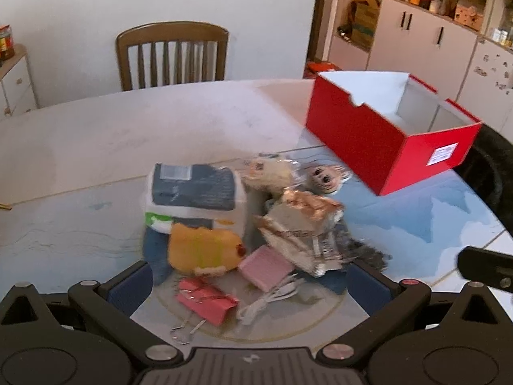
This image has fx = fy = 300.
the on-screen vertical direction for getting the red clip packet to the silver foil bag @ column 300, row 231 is up
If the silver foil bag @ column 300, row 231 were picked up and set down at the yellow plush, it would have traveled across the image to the left.
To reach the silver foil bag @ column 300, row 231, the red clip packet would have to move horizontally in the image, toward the right.
